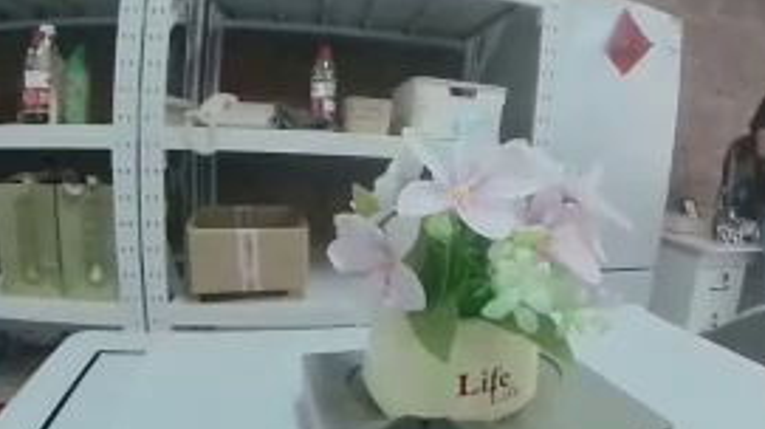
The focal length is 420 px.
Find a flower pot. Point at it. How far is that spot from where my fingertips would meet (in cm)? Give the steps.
Where the fingertips would meet: at (436, 411), depth ≈ 11.0 cm
Flower pot: at (453, 376), depth ≈ 25.3 cm
Ahead = object depth - fingertip depth = 25.3 - 11.0 = 14.3 cm
Right of the fingertips ≈ 2.0 cm
Down from the fingertips ≈ 4.7 cm
Distance = √(ahead² + right² + down²) = √(14.3² + 2.0² + 4.7²) = 15.2 cm
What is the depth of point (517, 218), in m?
0.217
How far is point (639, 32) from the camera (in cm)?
115.5
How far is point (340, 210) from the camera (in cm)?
165.9
